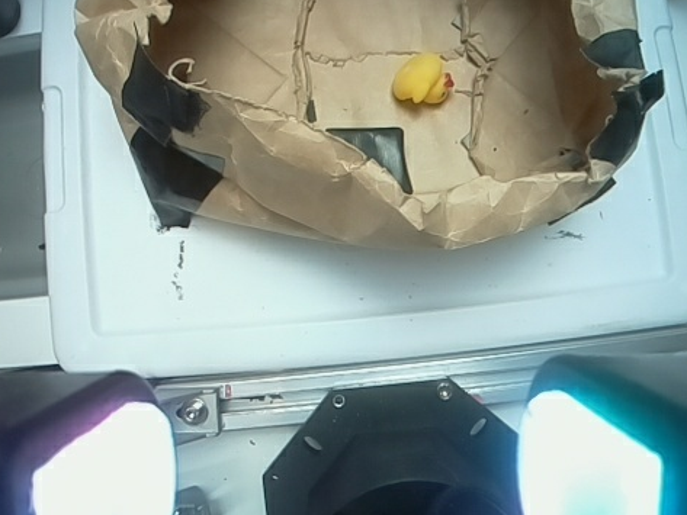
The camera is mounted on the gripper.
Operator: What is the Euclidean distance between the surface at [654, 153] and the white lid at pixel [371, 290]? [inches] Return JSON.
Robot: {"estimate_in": 7.7}
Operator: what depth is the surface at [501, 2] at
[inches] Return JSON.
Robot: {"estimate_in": 11.4}
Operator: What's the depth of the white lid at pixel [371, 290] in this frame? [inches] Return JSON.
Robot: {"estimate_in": 11.2}
